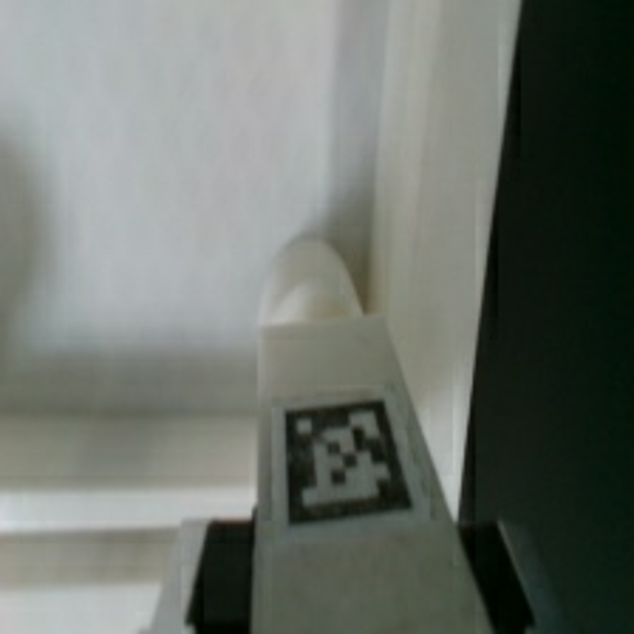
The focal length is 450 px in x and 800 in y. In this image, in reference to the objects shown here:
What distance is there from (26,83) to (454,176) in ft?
0.389

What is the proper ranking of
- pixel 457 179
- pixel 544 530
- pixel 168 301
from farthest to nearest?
1. pixel 544 530
2. pixel 168 301
3. pixel 457 179

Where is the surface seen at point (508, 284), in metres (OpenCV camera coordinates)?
(0.065, -0.005, 0.156)

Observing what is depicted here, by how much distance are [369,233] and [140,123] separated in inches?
2.84

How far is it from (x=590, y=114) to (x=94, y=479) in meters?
0.170

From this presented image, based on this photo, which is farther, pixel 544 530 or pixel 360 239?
pixel 544 530

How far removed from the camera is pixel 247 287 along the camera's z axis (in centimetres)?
14.4

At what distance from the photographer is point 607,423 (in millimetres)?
172

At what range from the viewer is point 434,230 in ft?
0.391

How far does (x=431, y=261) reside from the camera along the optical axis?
0.396 ft

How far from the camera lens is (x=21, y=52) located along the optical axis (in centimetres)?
12.3

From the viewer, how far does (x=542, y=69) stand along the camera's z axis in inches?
5.61

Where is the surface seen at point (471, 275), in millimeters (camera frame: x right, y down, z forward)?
(41, -6, 123)

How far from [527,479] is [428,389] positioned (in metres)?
0.070

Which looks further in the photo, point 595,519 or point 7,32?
point 595,519

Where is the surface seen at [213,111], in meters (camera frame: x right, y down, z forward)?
(-0.032, -0.033, 0.133)

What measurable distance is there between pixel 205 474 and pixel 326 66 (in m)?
0.080

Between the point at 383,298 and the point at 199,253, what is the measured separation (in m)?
0.058

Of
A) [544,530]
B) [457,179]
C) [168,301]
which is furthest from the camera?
[544,530]

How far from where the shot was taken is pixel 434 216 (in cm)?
11.8

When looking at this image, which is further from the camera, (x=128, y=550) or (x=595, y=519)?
(x=595, y=519)

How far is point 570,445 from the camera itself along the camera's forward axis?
0.563 ft

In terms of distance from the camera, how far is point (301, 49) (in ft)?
0.434
